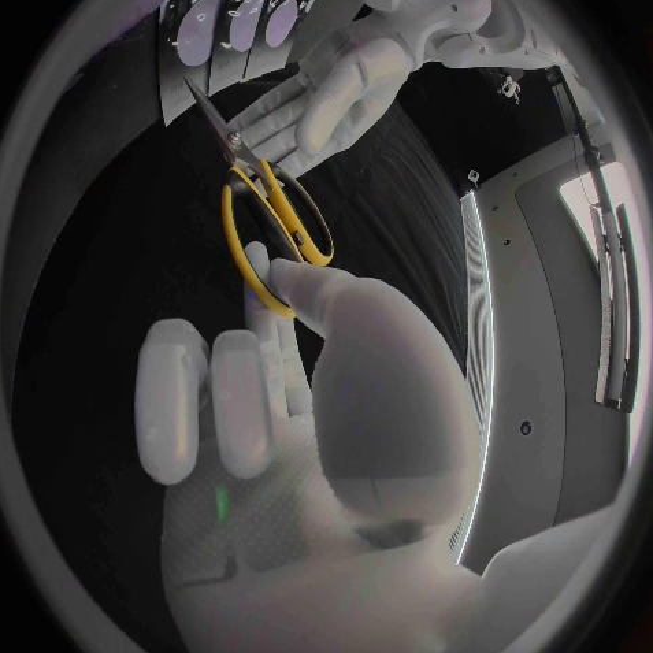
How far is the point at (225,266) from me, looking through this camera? Approx. 43.2 centimetres
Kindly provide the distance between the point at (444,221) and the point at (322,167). Approx. 125.8 centimetres
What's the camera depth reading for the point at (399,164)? Approx. 104.3 centimetres
